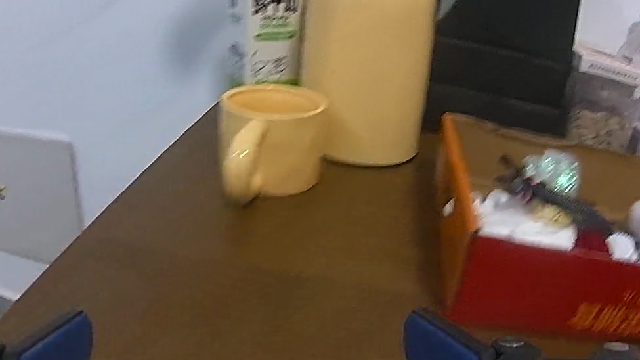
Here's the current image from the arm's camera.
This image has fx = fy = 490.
I'm trying to figure out the layout here. Is the milk carton at (266, 17) on the left or the right of the red cardboard box at (600, 290) in the photo?
left
Looking at the picture, would you say the yellow mug is left or right of the red cardboard box at (600, 290)?
left
In terms of width, is the yellow mug smaller than 0.07 m?
no
The milk carton at (266, 17) doesn't move. Which direction in the frame, up or down, does the red cardboard box at (600, 290) have to travel to reach it?
up
The red cardboard box at (600, 290) is the goal; which way does the yellow mug move relative to the camera: farther or closer?
closer
To get the yellow mug onto the milk carton at (266, 17), is the required image direction down or up?
up
